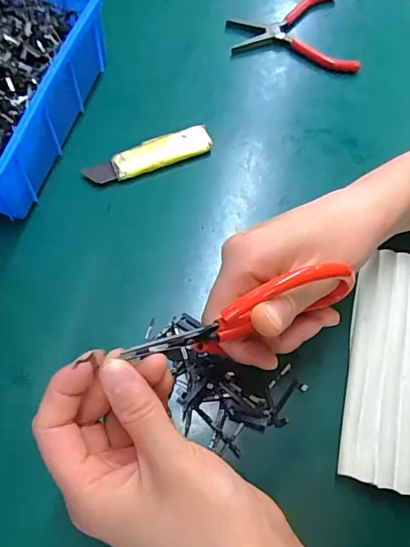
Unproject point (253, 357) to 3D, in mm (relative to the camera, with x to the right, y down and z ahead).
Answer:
(27, 48, 251)

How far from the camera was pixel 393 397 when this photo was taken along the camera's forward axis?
30.0 cm

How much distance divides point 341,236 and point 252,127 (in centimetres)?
20.1

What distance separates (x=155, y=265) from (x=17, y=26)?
0.697ft

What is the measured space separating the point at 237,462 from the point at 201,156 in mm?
244

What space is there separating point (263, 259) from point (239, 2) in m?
0.36

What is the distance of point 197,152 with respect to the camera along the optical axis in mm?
393

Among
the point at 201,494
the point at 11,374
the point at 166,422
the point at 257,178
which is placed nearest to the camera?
the point at 201,494

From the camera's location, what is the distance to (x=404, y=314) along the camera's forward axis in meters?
0.32

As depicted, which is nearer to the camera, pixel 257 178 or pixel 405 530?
pixel 405 530

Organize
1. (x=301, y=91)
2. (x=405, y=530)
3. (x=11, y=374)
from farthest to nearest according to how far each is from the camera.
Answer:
(x=301, y=91) > (x=11, y=374) > (x=405, y=530)

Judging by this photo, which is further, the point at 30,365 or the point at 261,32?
the point at 261,32

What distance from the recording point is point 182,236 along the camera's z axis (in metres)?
0.36

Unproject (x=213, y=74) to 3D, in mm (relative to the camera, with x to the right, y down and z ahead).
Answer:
(8, -180, 446)

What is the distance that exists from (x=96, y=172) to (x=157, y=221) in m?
0.07

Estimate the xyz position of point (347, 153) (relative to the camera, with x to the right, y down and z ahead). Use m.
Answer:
(0.120, -0.098, 0.401)

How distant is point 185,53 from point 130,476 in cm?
39.6

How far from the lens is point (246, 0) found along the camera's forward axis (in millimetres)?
495

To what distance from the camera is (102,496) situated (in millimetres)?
188

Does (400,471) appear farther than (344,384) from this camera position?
No

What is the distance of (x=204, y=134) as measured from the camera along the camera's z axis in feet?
1.30

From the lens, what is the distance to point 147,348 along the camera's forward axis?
22.1 centimetres

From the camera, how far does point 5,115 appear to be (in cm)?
35.3
